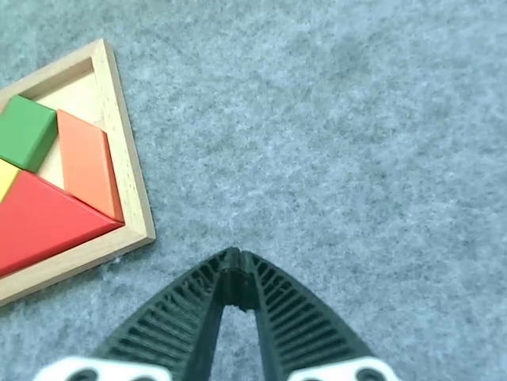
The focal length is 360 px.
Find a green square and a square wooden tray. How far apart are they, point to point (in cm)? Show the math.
Green square: at (28, 131), depth ≈ 19.1 cm
Square wooden tray: at (80, 83), depth ≈ 20.3 cm
Offset in the image plane ≈ 3.6 cm
Depth offset = 20.3 − 19.1 = 1.2 cm
Straight-line distance = √(offset in the image plane² + depth offset²) = √(3.6² + 1.2²) = 3.8 cm
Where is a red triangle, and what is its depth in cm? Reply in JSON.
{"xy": [44, 221], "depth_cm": 17.4}
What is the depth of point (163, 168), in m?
0.176
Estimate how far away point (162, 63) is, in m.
0.195
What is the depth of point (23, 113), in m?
0.196
